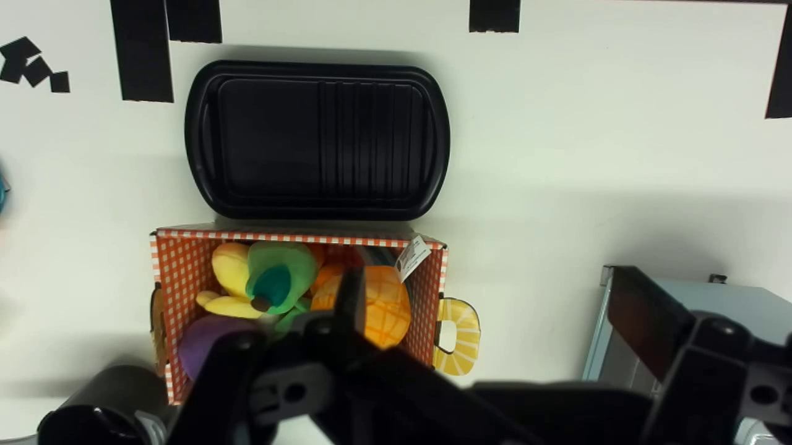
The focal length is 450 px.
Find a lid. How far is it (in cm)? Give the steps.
Pixel: (317, 139)
Opposite edges: (185, 139), (449, 142)
Size in the image = sqrt((449 - 185)^2 + (142 - 139)^2) = 264 px
Physical size: about 25.8 cm
Distance from the camera = focal length * physical size / size in the image = 450 * 25.8 / 264 = 44.0 cm
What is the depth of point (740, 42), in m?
0.46
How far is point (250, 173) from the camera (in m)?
0.47
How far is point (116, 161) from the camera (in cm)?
46.8
